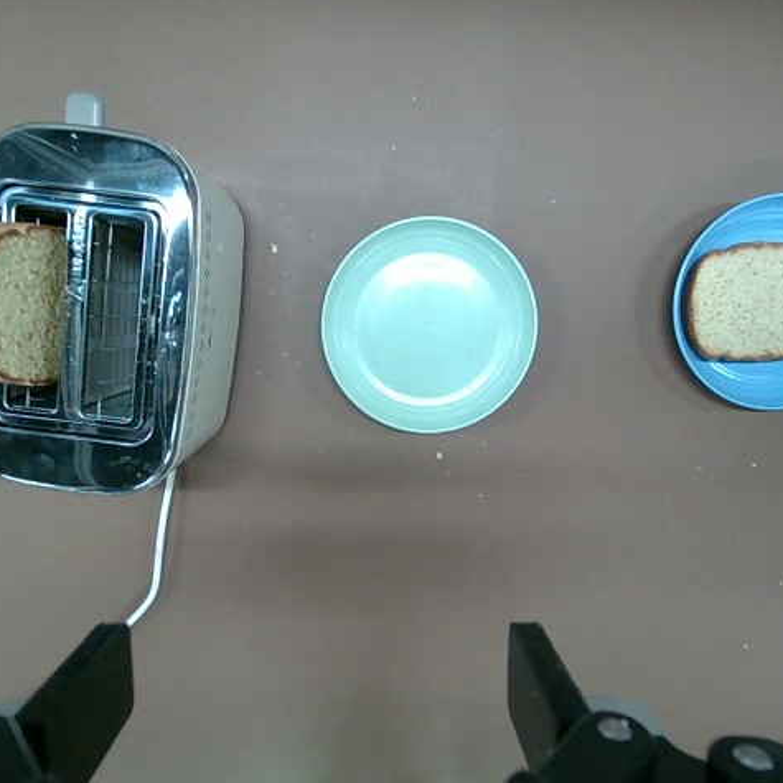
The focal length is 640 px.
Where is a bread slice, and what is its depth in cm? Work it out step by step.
Pixel: (12, 271)
Endpoints: (10, 225), (10, 383)
Apparent size = 383 − 225 = 158 px
Physical size ≈ 10.0 cm
Distance = focal length × physical size ÷ apparent size = 640 × 10.0 ÷ 158 = 40.5 cm
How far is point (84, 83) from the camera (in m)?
0.583
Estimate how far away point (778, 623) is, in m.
0.652
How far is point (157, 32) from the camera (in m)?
0.577
